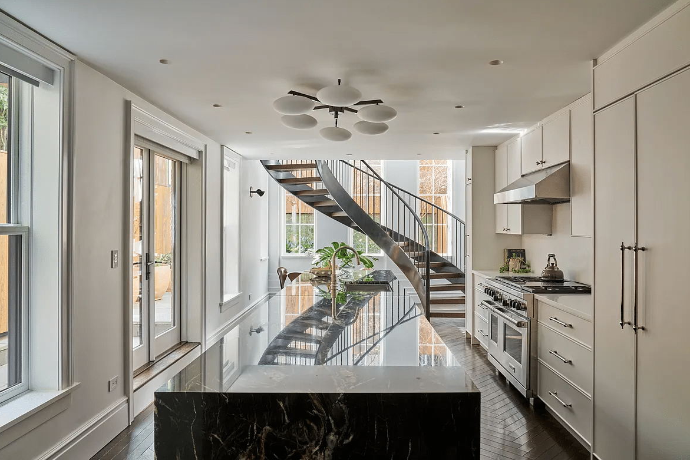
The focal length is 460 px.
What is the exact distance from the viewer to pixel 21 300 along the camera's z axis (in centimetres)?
253

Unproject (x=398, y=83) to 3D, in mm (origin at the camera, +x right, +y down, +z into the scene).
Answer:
(369, -1021, 3188)

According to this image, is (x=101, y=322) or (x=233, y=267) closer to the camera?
(x=101, y=322)

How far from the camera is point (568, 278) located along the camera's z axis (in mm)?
4277

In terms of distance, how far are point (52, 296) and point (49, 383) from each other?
48 centimetres

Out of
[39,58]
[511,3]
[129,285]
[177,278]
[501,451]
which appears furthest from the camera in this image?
[177,278]

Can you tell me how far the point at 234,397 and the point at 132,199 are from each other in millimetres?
2542

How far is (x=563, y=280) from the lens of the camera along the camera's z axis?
13.5 feet

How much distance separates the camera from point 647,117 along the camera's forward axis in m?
2.19

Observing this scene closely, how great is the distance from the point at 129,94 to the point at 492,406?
366cm

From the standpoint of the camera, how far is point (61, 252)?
8.46 feet

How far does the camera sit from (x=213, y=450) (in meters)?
1.38

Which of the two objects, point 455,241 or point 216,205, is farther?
point 455,241

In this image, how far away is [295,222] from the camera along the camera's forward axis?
910 cm

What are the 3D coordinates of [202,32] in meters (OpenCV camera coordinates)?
(-0.73, -1.01, 2.34)

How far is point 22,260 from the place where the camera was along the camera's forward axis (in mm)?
2524

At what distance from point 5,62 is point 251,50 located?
1.19 meters

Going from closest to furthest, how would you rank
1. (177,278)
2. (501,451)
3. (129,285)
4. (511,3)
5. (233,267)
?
1. (511,3)
2. (501,451)
3. (129,285)
4. (177,278)
5. (233,267)

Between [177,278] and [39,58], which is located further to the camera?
[177,278]

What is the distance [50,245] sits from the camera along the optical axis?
2.56 metres

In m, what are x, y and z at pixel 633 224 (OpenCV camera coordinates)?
(1.44, -0.03, 2.28)

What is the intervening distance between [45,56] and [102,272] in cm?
134

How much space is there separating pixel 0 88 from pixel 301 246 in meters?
6.87
